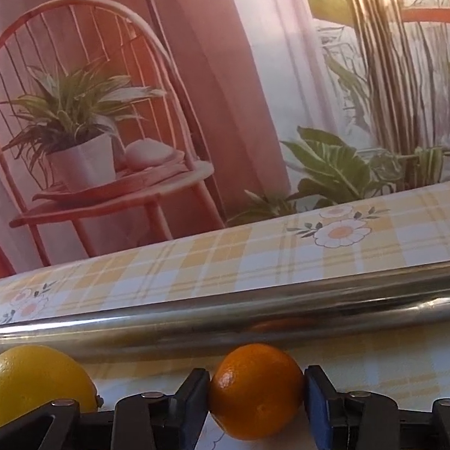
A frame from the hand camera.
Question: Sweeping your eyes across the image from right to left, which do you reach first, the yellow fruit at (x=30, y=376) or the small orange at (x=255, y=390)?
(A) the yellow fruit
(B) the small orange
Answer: B

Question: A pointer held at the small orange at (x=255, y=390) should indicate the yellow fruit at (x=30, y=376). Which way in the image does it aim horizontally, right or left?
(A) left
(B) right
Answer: A

